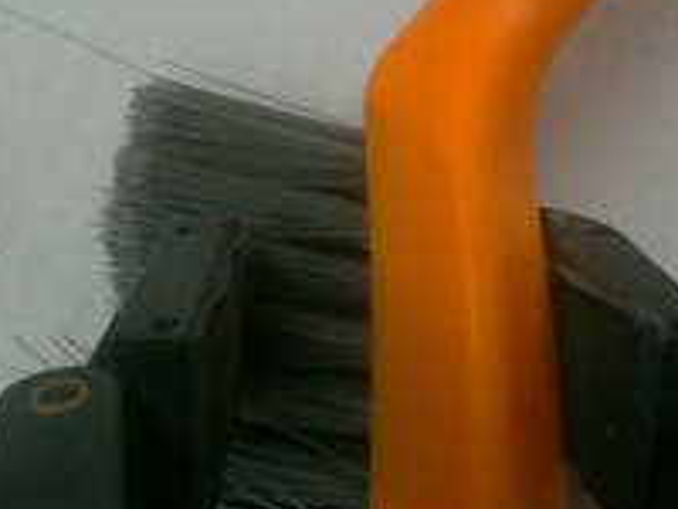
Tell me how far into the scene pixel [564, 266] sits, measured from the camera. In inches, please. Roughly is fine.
~3 in
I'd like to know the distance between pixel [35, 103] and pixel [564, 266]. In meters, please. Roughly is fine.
~0.12 m
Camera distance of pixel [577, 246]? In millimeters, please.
~86 mm
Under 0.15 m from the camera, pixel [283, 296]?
yes
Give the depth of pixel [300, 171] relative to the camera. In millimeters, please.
~118 mm
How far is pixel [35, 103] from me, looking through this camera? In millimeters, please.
~157 mm
